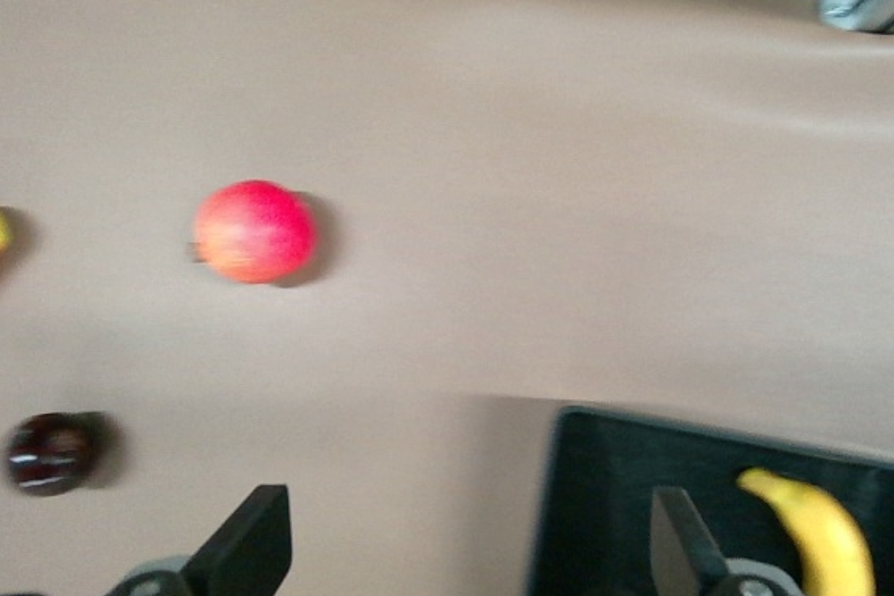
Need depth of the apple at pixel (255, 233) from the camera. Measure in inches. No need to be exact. The camera is 17 in from the apple at pixel (255, 233).
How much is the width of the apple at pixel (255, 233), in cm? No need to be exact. Just about 8 cm.
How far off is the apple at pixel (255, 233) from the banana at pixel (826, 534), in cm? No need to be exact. About 44 cm apart.
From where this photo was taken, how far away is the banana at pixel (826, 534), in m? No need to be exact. The banana at pixel (826, 534) sits about 0.42 m away.
